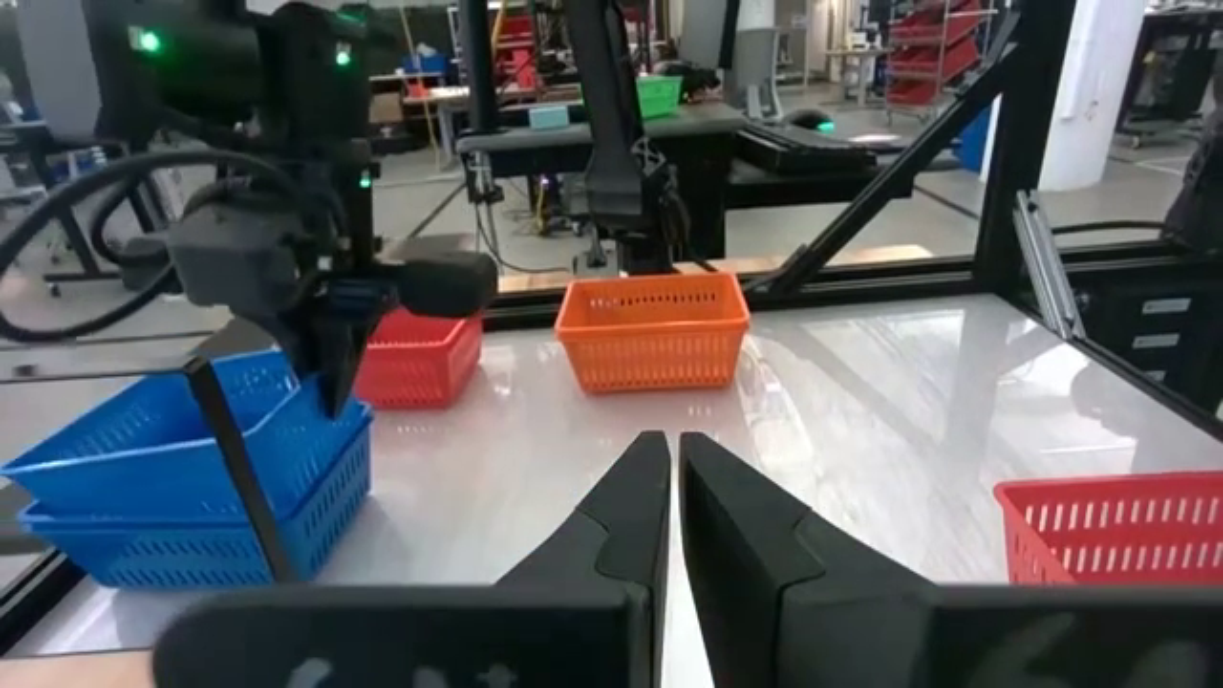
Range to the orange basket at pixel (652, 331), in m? 0.479 metres
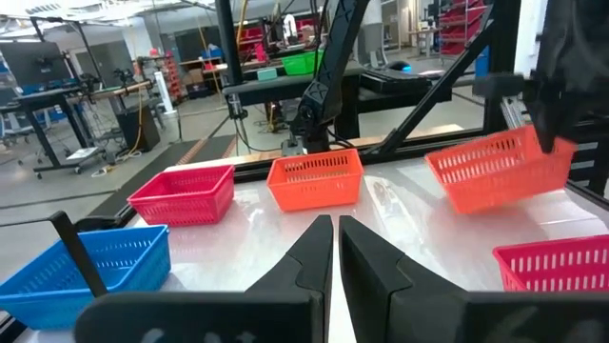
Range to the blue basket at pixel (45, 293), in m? 0.302 metres
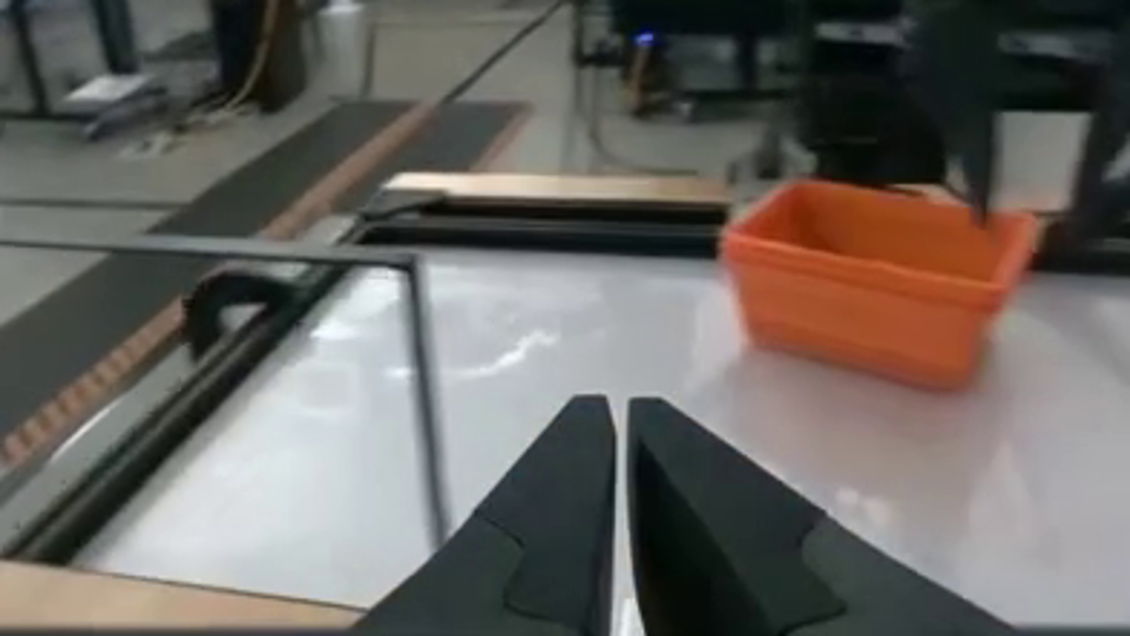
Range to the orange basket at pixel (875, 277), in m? 0.494 metres
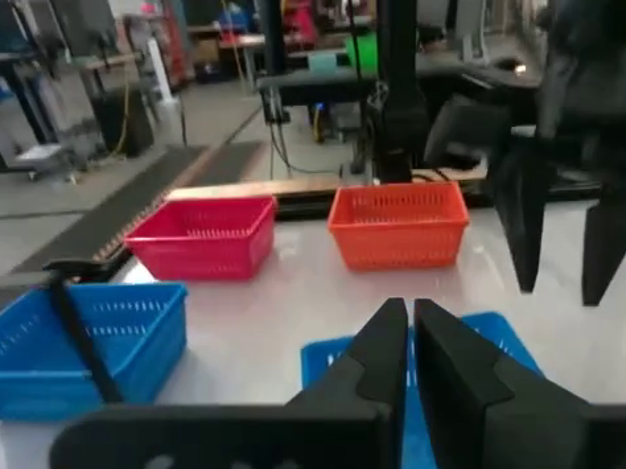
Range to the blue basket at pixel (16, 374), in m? 0.293 metres
